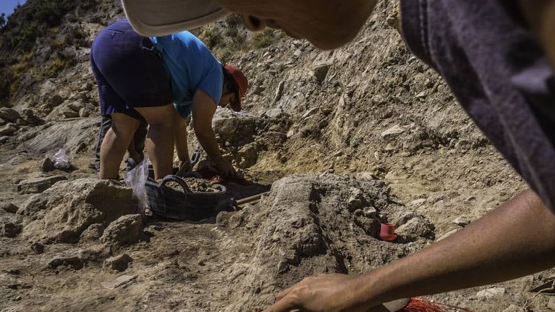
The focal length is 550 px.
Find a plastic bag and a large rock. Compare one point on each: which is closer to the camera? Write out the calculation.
Plastic bag: at (138, 183), depth ~ 250.8 cm
Large rock: at (75, 208), depth ~ 214.5 cm
Compare the depths: 214.5 < 250.8
Closer to the camera: large rock
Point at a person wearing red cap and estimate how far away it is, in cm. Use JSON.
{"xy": [160, 95], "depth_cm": 269.0}
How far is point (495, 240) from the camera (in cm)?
100.1
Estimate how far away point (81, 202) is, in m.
2.15
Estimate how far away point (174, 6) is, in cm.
107.6
